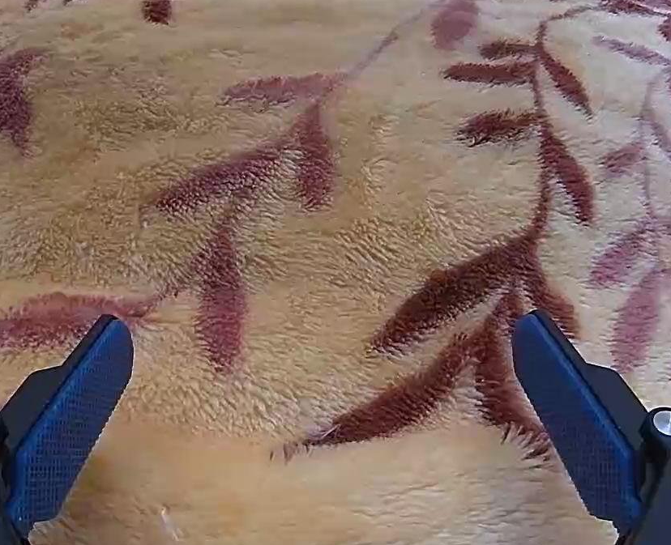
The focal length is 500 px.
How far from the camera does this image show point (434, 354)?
142 millimetres

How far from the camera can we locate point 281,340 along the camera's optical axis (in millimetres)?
144

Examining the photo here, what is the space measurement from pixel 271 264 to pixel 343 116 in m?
0.07

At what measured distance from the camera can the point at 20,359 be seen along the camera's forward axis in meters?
0.13

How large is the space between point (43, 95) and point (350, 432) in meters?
0.19

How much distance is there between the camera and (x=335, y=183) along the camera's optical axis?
17.2cm

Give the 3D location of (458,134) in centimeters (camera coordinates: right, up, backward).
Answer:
(4.9, 5.3, -18.7)

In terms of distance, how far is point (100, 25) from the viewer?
0.21m

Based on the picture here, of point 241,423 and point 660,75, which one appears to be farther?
point 660,75

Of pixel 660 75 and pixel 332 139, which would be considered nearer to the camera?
pixel 332 139

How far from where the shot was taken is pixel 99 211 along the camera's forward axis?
0.16m

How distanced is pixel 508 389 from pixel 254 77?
155mm

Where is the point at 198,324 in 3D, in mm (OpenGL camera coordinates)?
(-41, -16, -146)

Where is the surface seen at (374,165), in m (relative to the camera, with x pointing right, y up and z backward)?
(0.014, 0.038, -0.177)

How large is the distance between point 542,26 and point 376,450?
9.65 inches

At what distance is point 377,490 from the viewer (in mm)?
110

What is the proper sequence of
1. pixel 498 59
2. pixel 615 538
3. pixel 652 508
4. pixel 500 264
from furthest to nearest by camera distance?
1. pixel 498 59
2. pixel 500 264
3. pixel 615 538
4. pixel 652 508

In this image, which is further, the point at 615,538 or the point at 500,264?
the point at 500,264

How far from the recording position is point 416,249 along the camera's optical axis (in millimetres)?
162

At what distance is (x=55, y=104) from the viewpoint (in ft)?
0.61

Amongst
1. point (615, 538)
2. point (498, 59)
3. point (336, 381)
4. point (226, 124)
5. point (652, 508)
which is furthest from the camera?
point (498, 59)

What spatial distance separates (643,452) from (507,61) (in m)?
0.20

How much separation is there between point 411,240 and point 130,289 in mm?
93
